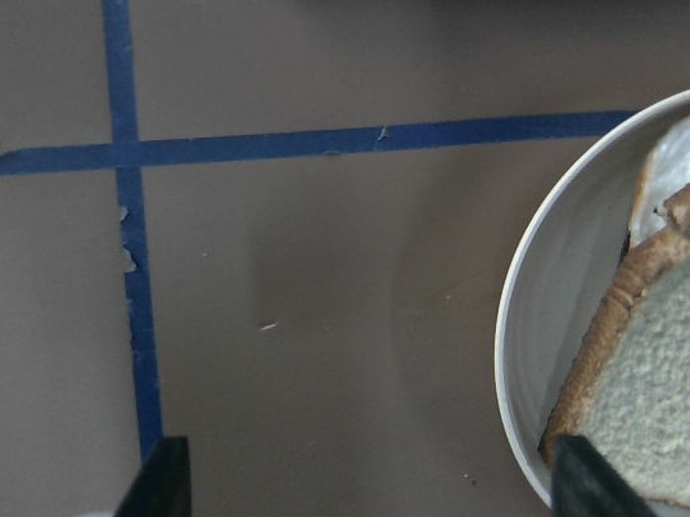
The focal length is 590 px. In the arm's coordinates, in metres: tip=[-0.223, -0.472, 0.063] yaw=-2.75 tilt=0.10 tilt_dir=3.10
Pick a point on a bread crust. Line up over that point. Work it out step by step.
Bread crust: at (666, 248)
Where the gripper would land: (336, 365)
Offset right in the picture ≈ 0.110 m
Offset up in the picture ≈ 0.046 m
Picture right, in the arm's axes = (cos(yaw), sin(yaw)) = (cos(-2.75), sin(-2.75)) = (-0.924, -0.382)
Picture up, in the arm's axes = (-sin(yaw), cos(yaw)) = (0.382, -0.924)
Move = offset right * picture right + offset up * picture up = 0.110 * (-0.924, -0.382) + 0.046 * (0.382, -0.924) = (-0.084, -0.085) m
Goal = tip + move = (-0.223, -0.472) + (-0.084, -0.085) = (-0.307, -0.557) m
Length of the move = sqrt((-0.084)^2 + (-0.085)^2) = 0.120 m
Lined up already (within 0.02 m)? 0.120 >= 0.02, so no
